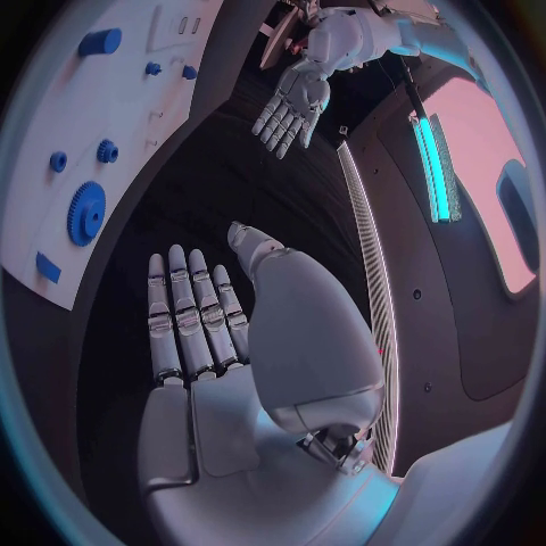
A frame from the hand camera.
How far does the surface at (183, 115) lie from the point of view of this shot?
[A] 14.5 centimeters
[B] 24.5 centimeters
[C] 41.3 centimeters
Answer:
B
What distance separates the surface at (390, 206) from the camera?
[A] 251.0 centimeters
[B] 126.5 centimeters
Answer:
B
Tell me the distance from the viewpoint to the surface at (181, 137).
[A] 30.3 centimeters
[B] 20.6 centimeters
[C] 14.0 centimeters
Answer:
A
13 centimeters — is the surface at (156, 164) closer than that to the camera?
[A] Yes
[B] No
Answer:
B
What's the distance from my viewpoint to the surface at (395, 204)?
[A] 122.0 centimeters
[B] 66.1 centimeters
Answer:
A
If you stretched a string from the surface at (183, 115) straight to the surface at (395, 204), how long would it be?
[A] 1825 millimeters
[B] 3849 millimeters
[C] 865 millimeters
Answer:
A
